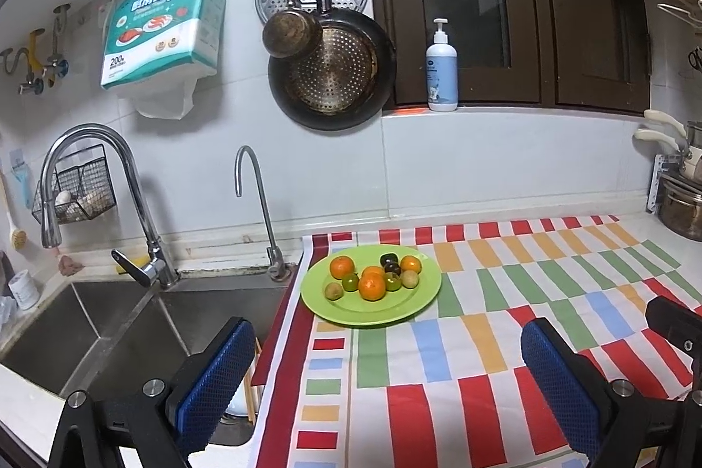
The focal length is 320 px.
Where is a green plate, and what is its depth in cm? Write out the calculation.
Location: (402, 303)
Endpoints: (301, 291), (440, 280)
Apparent size = √((440 − 301)² + (291 − 280)²) = 139 px
Actual size ≈ 21.5 cm
Distance from the camera = focal length × actual size ÷ apparent size = 320 × 21.5 ÷ 139 = 49.5 cm
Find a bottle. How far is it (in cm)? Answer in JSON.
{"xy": [443, 80], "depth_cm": 56.0}
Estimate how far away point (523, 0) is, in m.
0.541
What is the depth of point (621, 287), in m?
0.430
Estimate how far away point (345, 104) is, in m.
0.523
